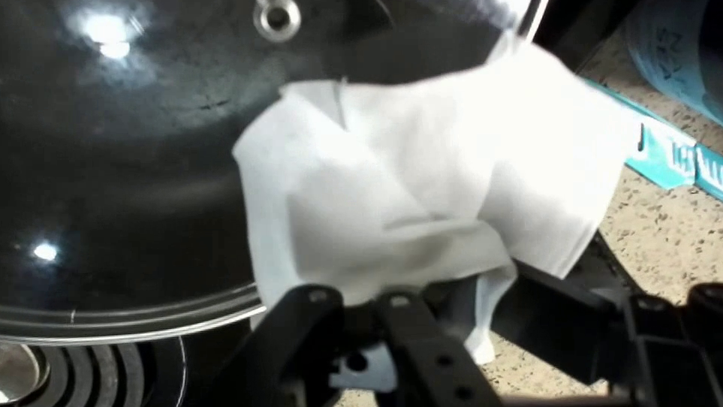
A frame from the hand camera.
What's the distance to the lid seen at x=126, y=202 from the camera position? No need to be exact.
0.19 m
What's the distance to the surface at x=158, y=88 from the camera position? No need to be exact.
0.19 m
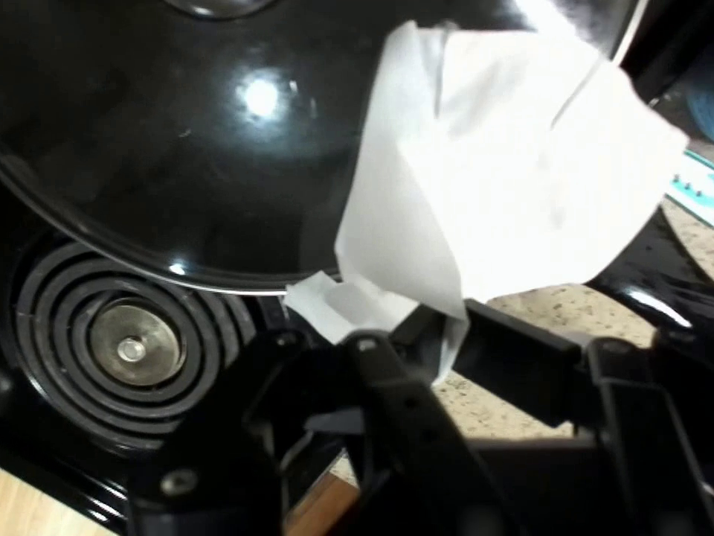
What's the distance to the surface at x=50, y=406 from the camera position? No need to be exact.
0.36 m
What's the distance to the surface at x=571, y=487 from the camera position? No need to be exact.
0.09 m
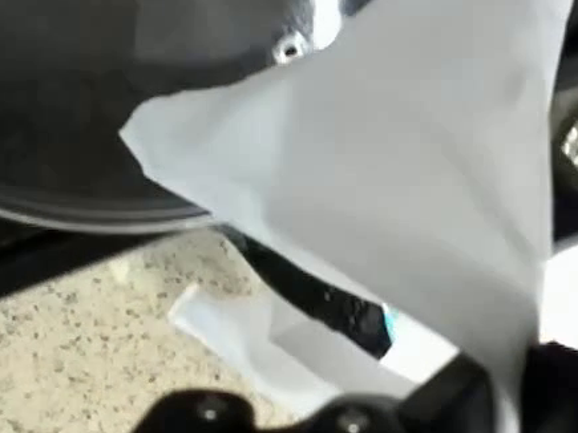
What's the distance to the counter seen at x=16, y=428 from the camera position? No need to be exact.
0.53 m
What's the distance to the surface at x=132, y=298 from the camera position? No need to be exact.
0.51 m
